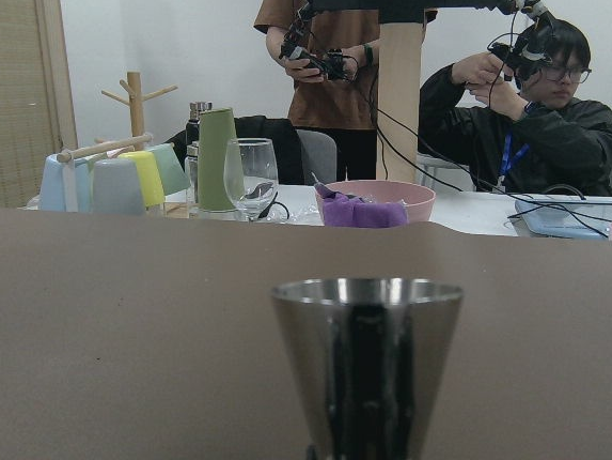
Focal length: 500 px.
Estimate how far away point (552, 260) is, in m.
0.497
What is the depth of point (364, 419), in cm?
11.3
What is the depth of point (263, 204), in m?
0.701
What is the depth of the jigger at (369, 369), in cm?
12.0
